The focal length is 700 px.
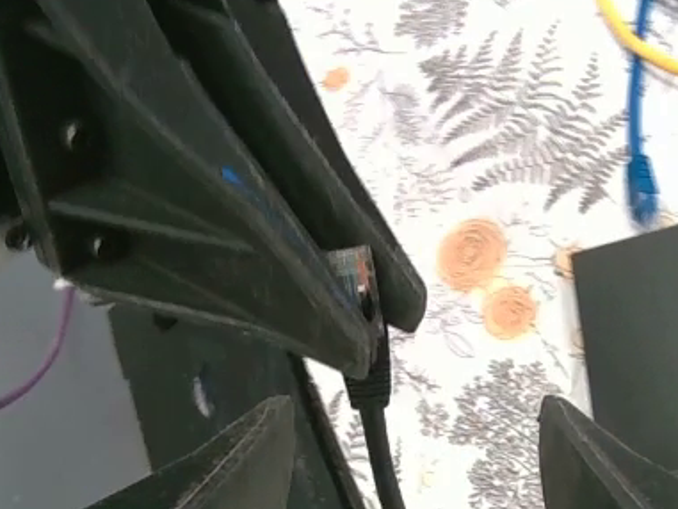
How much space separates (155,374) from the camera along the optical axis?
478mm

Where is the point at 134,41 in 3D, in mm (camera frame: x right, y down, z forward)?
(-37, -39, 139)

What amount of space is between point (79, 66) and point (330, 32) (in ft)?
1.192

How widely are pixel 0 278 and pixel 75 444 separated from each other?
0.691 ft

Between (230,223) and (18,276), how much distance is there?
53.8 centimetres

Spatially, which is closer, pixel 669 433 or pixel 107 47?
pixel 107 47

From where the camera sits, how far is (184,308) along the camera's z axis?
17.2 cm

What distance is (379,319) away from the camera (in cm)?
16.1

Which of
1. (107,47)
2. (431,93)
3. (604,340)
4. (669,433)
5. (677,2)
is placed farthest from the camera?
(431,93)

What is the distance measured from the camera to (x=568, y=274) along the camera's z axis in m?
0.325

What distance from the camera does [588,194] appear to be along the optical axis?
0.334 metres

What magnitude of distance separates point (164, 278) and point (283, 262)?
4.2 cm

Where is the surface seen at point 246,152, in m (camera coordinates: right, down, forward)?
(-0.019, -0.021, 0.149)

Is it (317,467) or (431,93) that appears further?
(431,93)

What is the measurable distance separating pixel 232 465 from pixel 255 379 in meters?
0.329

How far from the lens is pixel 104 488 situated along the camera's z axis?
471mm

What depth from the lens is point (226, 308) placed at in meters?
0.169

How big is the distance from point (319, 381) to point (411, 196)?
11.7 cm

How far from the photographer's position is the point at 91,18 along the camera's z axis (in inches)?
5.27

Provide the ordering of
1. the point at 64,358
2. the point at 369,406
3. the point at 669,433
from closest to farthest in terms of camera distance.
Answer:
the point at 369,406 < the point at 669,433 < the point at 64,358

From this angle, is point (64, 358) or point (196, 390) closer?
point (196, 390)

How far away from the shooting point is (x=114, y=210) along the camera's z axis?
164 mm

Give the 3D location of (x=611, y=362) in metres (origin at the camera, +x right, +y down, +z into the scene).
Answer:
(0.111, 0.044, 0.273)
